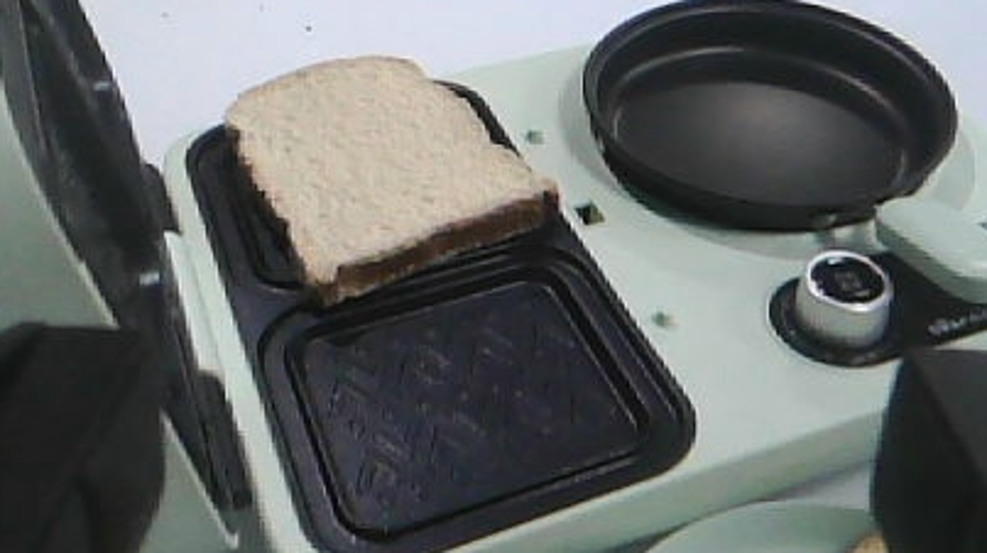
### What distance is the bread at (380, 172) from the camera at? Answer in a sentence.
The picture puts the bread at (380, 172) at a depth of 488 mm.

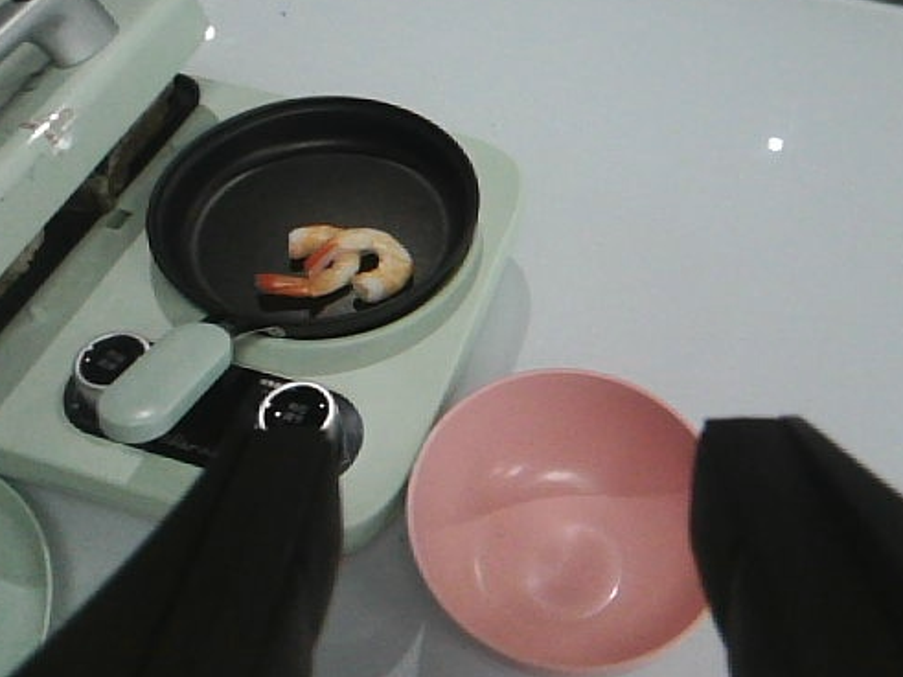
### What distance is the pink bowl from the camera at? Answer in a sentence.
The picture puts the pink bowl at a depth of 415 mm.

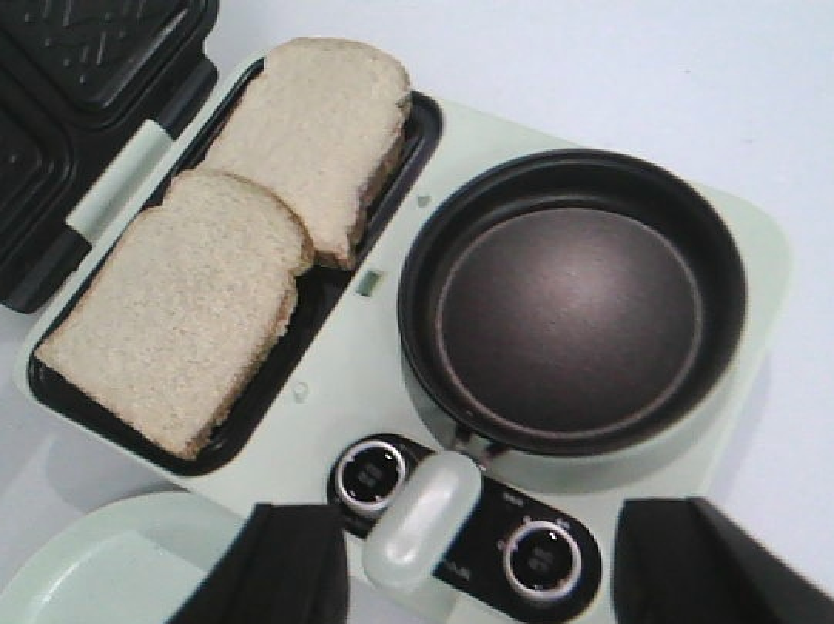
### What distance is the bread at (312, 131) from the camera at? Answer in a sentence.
The picture puts the bread at (312, 131) at a depth of 417 mm.

